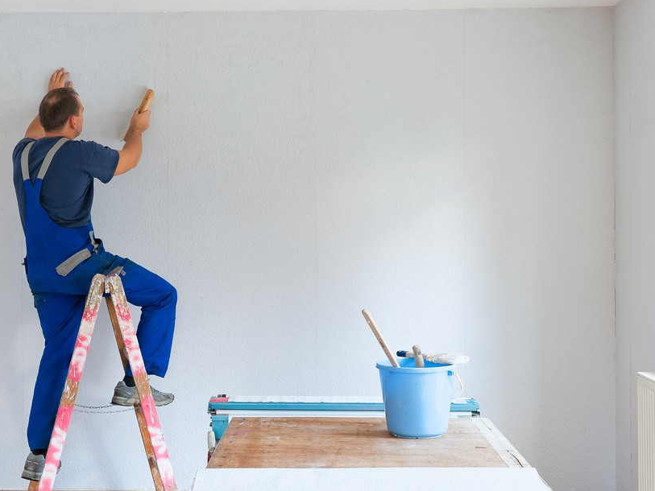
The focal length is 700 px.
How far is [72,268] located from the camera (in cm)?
284

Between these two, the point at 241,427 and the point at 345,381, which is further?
the point at 345,381

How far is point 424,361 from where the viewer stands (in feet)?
6.68

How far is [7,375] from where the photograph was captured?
3421mm

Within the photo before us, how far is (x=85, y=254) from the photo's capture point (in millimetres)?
2862

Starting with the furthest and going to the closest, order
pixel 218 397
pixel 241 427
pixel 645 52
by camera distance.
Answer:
pixel 645 52
pixel 218 397
pixel 241 427

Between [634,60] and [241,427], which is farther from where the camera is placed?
[634,60]

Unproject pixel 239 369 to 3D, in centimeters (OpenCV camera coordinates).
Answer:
(-43, 61, 342)

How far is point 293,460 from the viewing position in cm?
161

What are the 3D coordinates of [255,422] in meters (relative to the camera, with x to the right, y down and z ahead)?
(-0.20, 0.50, 1.96)

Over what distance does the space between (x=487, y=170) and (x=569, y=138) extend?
0.42m

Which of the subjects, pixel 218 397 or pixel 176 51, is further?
pixel 176 51

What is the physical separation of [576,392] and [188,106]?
2.34 meters

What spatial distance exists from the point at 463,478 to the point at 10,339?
8.76 feet

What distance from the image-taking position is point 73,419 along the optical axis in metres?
3.40

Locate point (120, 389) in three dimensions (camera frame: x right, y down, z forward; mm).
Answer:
(-858, 599, 2897)

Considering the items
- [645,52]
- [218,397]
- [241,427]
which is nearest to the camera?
[241,427]

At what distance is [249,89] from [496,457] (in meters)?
2.28

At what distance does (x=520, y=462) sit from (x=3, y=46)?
10.1 feet

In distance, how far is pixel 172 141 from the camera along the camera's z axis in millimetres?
3405

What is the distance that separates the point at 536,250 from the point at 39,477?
2443 millimetres

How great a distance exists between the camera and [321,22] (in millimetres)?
3407

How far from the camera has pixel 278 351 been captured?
342 centimetres
